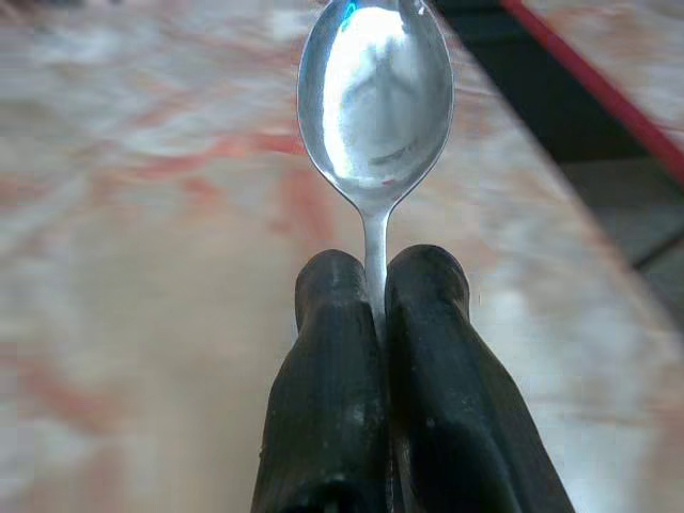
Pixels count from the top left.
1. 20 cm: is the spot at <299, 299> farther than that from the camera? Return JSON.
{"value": false}
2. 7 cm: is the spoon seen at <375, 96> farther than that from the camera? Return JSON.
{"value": true}
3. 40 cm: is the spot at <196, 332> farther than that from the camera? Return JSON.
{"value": false}
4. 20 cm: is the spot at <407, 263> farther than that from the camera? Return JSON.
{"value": false}
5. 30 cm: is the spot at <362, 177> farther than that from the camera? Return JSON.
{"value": false}
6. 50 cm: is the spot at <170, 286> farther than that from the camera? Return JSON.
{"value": false}
